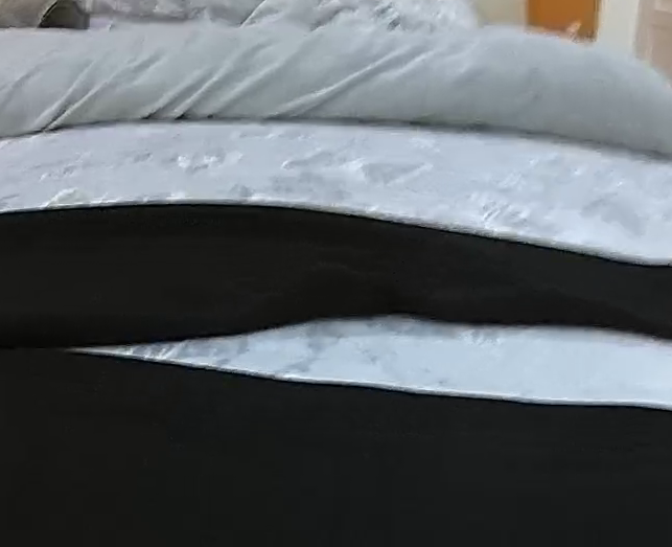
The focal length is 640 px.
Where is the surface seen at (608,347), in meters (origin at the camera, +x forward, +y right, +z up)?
(0.355, 0.159, -0.037)

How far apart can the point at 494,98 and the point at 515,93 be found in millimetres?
32

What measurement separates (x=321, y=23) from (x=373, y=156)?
2.222 ft

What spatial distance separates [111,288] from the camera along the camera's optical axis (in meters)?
0.341

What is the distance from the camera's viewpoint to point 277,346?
1.090 ft

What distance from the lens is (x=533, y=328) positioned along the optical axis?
36.8 centimetres

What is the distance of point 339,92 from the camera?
2.925ft

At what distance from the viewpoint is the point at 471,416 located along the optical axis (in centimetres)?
27.7

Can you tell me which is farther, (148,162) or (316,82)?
(316,82)

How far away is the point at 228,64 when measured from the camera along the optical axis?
0.894 meters

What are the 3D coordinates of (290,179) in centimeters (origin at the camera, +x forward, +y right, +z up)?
(62.0, -4.3, 9.1)

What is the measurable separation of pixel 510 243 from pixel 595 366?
0.444 feet

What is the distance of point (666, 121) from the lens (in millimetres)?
902

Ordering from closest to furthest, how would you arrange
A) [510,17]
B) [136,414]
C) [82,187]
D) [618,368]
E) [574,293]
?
1. [136,414]
2. [618,368]
3. [574,293]
4. [82,187]
5. [510,17]

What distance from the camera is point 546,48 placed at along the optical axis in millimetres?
917

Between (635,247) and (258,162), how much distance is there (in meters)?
0.380

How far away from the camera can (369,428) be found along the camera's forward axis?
265 mm

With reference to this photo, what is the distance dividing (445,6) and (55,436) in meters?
1.448

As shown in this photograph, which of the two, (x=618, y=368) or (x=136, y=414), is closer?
(x=136, y=414)

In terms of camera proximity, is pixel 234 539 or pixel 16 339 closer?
pixel 234 539

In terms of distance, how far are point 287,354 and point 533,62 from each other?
745mm

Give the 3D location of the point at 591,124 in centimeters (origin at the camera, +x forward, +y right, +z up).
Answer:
(90.6, 37.1, 23.9)

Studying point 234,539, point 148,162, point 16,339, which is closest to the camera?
point 234,539
